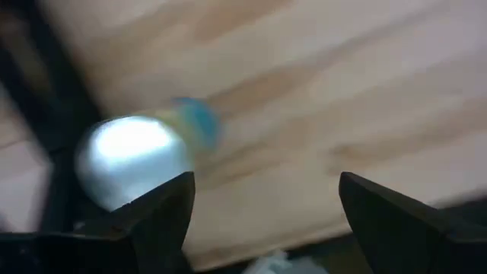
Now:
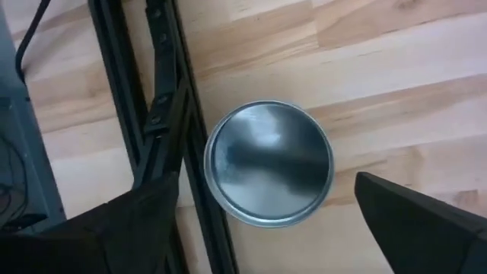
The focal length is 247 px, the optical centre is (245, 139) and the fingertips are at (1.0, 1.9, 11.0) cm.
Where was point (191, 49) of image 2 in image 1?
[75, 62]
